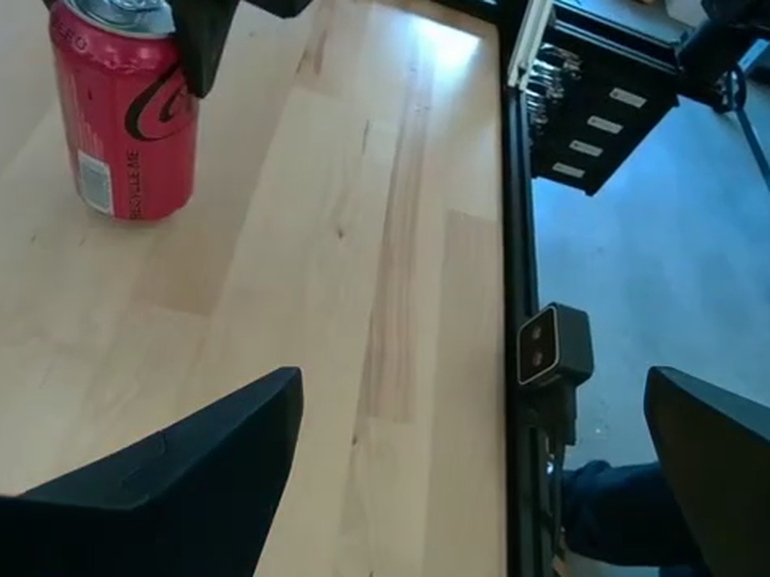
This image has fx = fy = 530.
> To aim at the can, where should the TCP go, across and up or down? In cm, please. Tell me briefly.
About 14.6 centimeters left and 5.8 centimeters up.
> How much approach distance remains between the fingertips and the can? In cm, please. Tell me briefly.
That'd be 16.2 centimeters.
